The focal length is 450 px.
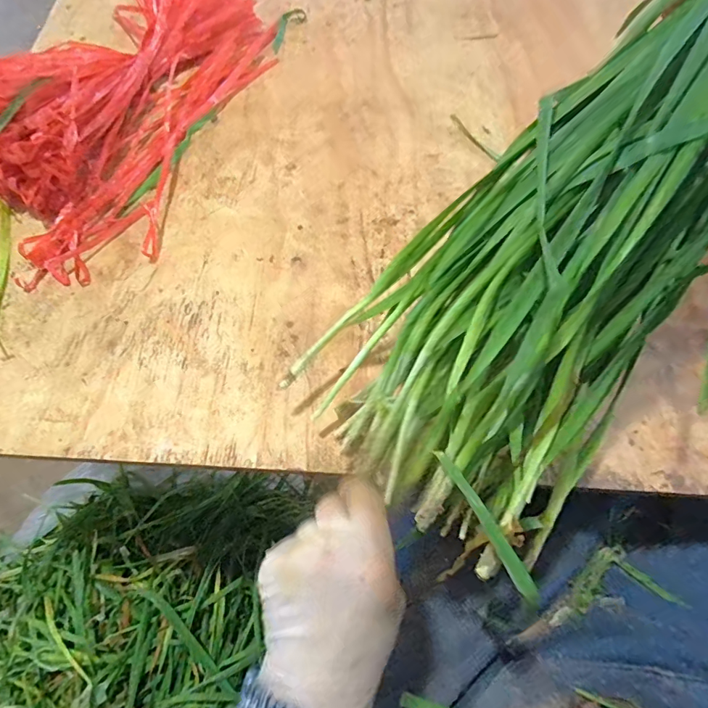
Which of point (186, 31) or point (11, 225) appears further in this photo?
point (186, 31)

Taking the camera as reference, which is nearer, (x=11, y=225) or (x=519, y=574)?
(x=519, y=574)

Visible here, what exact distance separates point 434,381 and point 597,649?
24.6 cm

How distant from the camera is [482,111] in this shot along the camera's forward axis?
0.478 meters

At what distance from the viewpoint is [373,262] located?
377mm

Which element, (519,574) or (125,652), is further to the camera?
(125,652)

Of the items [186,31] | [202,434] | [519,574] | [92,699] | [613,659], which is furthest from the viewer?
[186,31]

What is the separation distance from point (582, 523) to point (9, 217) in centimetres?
54.6

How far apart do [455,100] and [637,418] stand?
34.2 centimetres

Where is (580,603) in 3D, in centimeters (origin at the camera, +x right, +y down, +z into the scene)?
(17.3, 19.8, 36.6)

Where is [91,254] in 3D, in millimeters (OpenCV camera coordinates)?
(-221, -82, 355)

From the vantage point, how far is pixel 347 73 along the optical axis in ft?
1.603

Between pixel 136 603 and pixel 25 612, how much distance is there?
125 mm

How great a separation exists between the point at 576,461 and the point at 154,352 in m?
0.286

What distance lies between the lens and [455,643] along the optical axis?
1.093ft

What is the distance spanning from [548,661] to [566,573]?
0.072m

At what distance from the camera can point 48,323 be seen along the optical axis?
321mm

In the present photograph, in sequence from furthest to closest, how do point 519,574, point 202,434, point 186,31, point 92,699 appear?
point 186,31 → point 92,699 → point 202,434 → point 519,574

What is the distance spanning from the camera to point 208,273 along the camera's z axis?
359mm

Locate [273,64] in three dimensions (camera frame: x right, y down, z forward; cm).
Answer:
(-9.1, -30.2, 48.9)

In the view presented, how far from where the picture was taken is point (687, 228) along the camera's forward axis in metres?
0.247

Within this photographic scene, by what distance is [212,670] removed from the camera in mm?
434

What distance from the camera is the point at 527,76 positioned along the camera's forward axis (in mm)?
510
